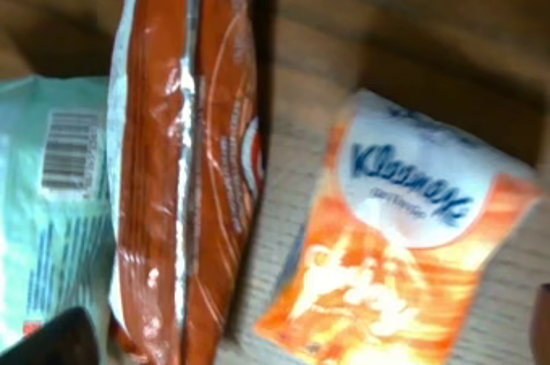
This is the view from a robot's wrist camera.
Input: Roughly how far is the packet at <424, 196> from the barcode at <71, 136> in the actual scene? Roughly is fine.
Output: 10 cm
